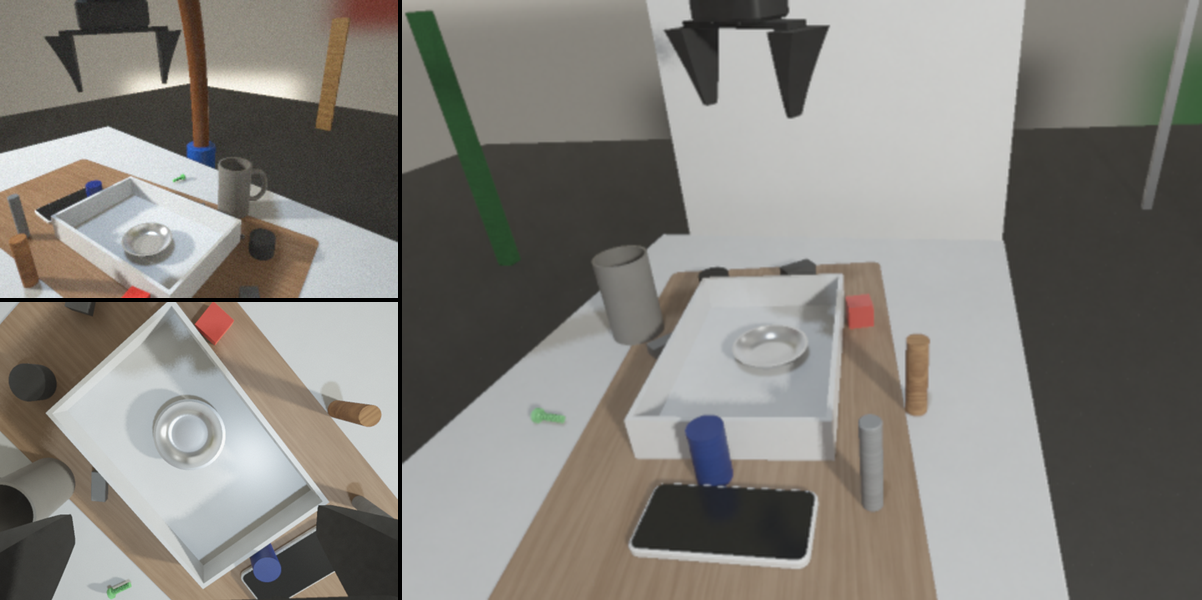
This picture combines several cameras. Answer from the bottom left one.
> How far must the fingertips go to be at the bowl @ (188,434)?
About 27.1cm
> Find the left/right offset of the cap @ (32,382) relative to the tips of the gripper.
Left 18.2cm
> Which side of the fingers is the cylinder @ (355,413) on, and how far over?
Right 16.4cm
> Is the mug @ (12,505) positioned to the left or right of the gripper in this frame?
Left
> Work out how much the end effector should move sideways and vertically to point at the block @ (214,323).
Right 2.5cm; up 11.7cm
